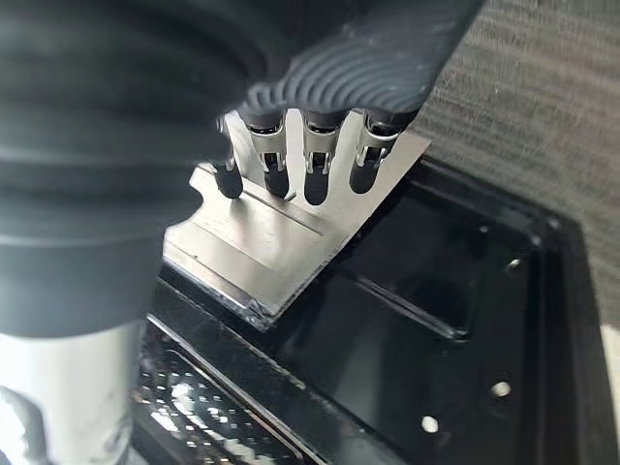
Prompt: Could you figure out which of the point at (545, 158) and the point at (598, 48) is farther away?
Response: That's the point at (545, 158).

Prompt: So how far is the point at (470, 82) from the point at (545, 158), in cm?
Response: About 18.0 cm, straight-line.

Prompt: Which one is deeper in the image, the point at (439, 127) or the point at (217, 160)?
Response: That would be the point at (439, 127).

